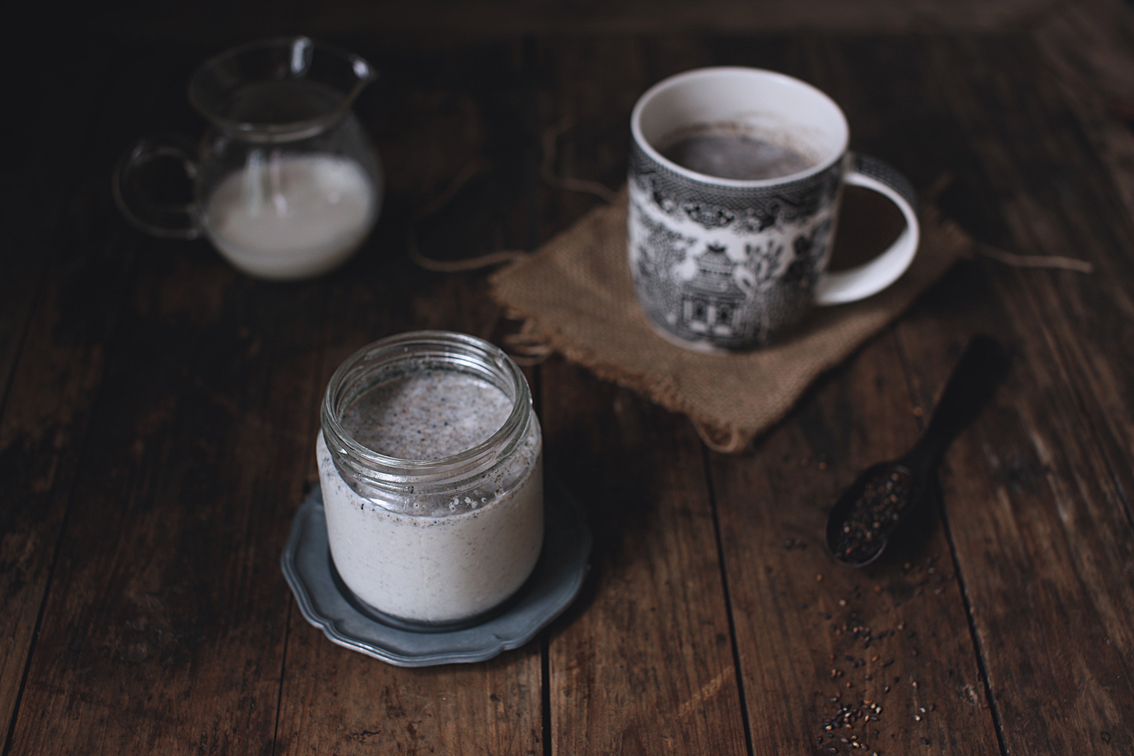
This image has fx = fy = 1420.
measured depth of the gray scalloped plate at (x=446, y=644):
0.478m
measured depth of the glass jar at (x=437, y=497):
0.450m
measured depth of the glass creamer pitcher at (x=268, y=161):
0.593m
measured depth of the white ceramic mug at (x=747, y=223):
0.530m
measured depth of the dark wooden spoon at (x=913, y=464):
0.541m
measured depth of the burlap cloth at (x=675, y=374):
0.577m
